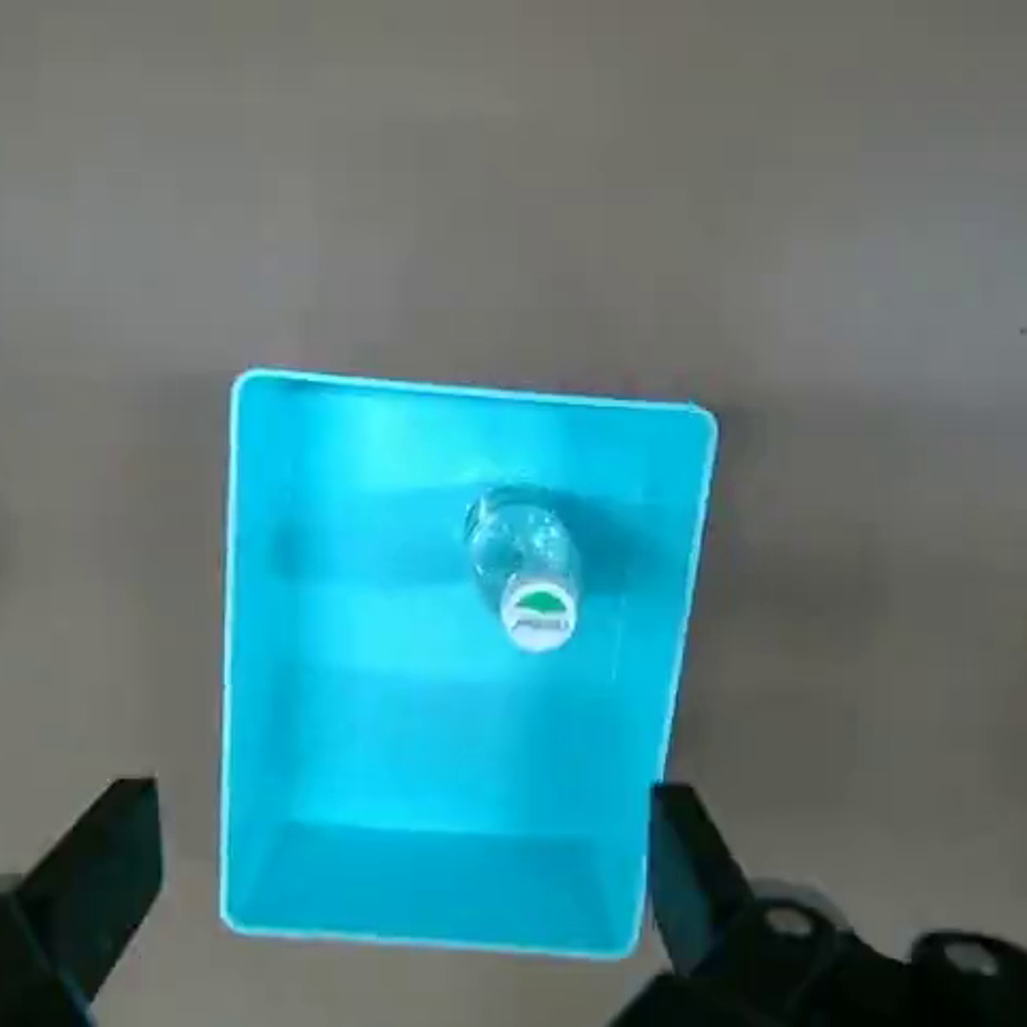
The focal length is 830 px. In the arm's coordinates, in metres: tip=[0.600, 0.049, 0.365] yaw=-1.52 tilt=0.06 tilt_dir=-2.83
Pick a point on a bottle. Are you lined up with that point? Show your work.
Bottle: pixel (525, 570)
Going straight down, the gripper lands at: (439, 495)
Offset right in the image ≈ 0.040 m
Offset up in the image ≈ -0.009 m
Image right, in the arm's axes = (cos(yaw), sin(yaw)) = (cos(-1.52), sin(-1.52)) = (0.051, -0.999)
Image up, in the arm's axes = (-sin(yaw), cos(yaw)) = (0.999, 0.051)
Move = offset right * image right + offset up * image up = 0.040 * (0.051, -0.999) + (-0.009) * (0.999, 0.051) = (-0.007, -0.040) m
Goal = tip + move = (0.600, 0.049) + (-0.007, -0.040) = (0.593, 0.009) m
Distance to move = sqrt((-0.007)^2 + (-0.040)^2) = 0.041 m
Lined up (within 0.02 m)? 0.041 >= 0.02, so no
